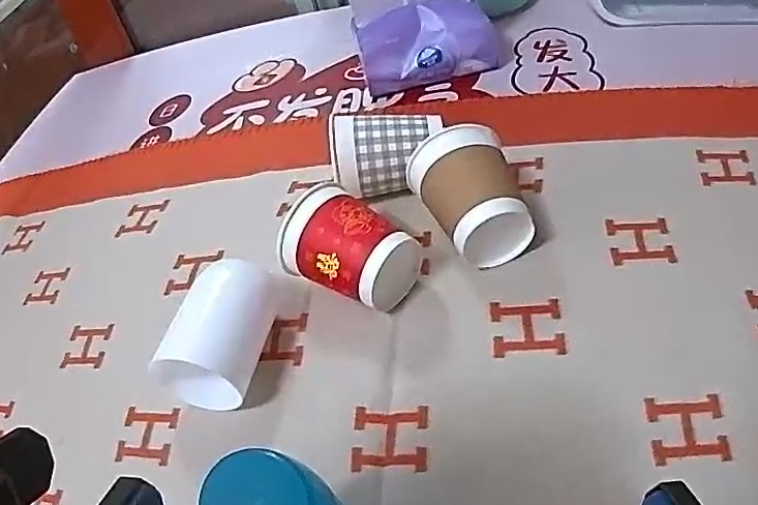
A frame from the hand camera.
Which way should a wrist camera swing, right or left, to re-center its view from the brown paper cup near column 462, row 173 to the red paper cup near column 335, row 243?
left
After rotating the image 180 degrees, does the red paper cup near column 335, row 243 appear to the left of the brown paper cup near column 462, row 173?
no
